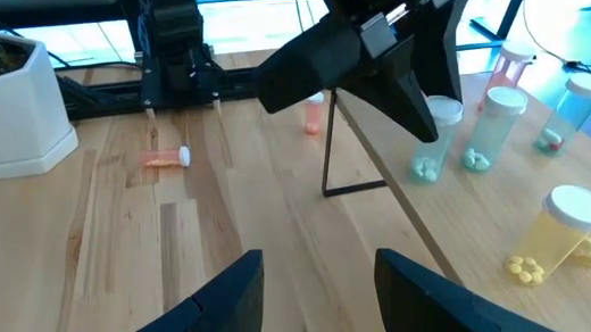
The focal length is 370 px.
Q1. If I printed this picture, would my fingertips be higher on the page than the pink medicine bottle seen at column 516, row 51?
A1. No.

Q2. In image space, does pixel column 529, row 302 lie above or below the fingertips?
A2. In the camera image, pixel column 529, row 302 is below the fingertips.

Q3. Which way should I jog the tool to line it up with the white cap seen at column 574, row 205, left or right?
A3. Compared with the jaws, the white cap seen at column 574, row 205 is off to the right.

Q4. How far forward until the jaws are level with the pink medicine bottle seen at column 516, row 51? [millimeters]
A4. The pink medicine bottle seen at column 516, row 51 lies ahead of the gripper tips, along the gripper axis, by 239 mm.

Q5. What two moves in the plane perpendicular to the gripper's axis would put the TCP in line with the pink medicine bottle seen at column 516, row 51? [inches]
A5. The sideways and vertical offset from the gripper's axis to the pink medicine bottle seen at column 516, row 51 is 7.1 in right and 2.6 in up.

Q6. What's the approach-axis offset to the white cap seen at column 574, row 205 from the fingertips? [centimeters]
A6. The remaining forward travel before the fingers are even with the white cap seen at column 574, row 205 is 7.5 cm.

